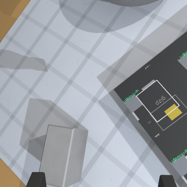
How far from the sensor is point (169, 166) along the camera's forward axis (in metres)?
0.22

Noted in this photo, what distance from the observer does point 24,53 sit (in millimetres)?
325

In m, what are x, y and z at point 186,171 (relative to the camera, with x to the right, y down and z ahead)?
(0.090, 0.076, 0.195)

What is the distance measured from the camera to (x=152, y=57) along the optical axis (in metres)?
0.26

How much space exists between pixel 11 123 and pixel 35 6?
19.1 cm

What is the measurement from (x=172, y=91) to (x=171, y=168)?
0.09 metres

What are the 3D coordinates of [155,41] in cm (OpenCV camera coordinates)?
(8.0, -6.7, 26.1)

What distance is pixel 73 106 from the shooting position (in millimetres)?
278

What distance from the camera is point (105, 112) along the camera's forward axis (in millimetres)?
262

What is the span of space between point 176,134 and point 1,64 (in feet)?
0.92

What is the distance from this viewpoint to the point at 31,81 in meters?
0.31

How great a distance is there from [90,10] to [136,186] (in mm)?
246

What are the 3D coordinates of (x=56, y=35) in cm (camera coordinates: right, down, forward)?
(-5.6, -8.8, 31.3)

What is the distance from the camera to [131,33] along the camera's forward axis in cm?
27.4

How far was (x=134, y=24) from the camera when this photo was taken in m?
0.28

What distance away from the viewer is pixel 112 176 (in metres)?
0.24

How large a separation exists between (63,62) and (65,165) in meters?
0.15

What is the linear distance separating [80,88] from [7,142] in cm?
13.1
